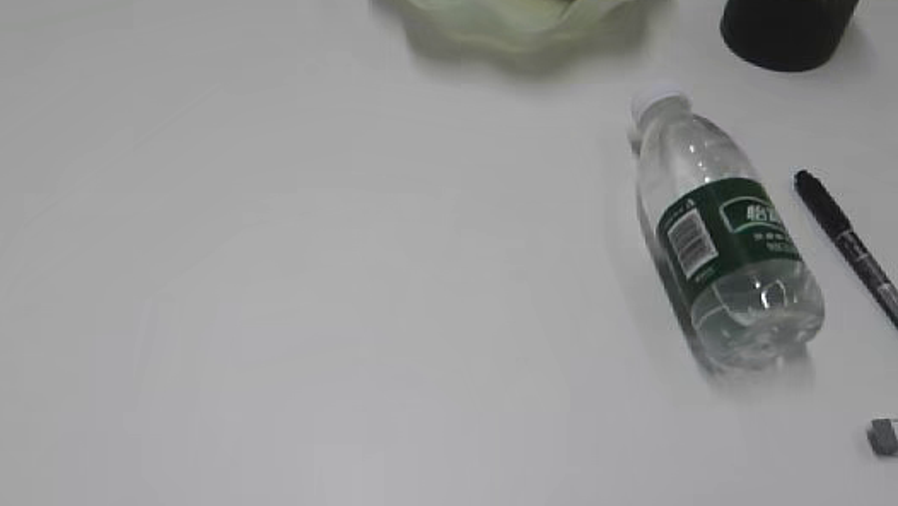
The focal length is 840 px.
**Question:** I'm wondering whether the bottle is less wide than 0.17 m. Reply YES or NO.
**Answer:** YES.

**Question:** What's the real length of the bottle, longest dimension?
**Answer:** Approximately 0.162 m.

